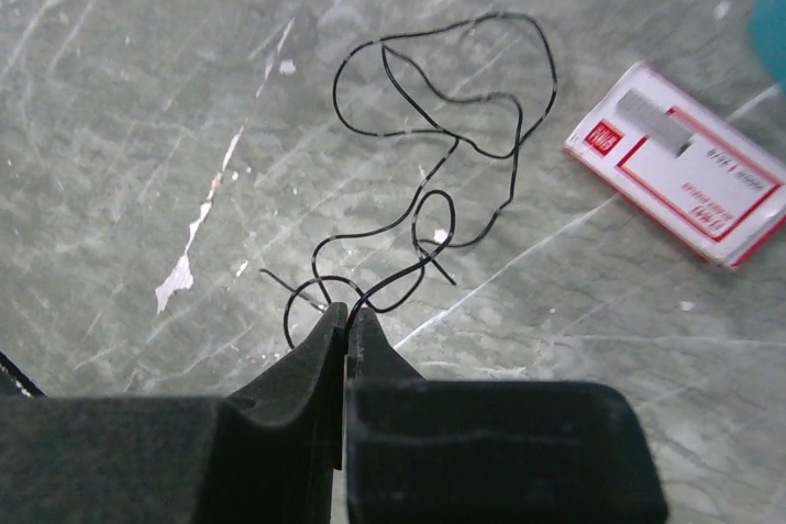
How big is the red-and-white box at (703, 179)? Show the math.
Physical size ~ 7.1 cm
Endpoints: (602, 101), (772, 232)
Size in the image = sqrt((772 - 602)**2 + (232 - 101)**2) = 215 px
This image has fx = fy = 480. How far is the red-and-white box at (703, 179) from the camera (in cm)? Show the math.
Distance from the camera = focal length * physical size / size in the image = 480 * 7.1 / 215 = 15.9 cm
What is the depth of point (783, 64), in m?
0.157
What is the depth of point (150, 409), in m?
0.033
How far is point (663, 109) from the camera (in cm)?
16.5
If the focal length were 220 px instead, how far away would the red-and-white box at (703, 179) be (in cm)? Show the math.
Distance from the camera = focal length * physical size / size in the image = 220 * 7.1 / 215 = 7.3 cm
